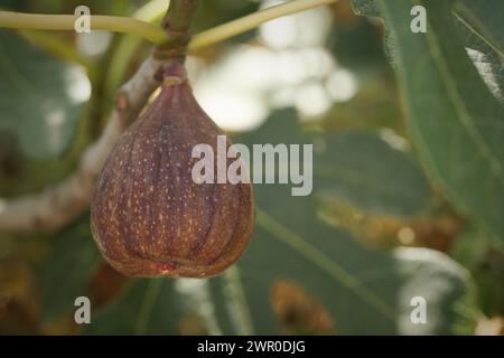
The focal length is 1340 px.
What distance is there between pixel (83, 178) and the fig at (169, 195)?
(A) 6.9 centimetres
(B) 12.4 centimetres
(B)
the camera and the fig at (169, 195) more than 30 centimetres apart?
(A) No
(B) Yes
(B)
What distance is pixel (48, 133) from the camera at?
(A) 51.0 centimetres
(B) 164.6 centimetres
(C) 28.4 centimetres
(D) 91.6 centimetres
(A)
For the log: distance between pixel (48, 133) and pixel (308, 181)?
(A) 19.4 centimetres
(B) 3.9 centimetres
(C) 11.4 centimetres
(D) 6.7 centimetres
(C)
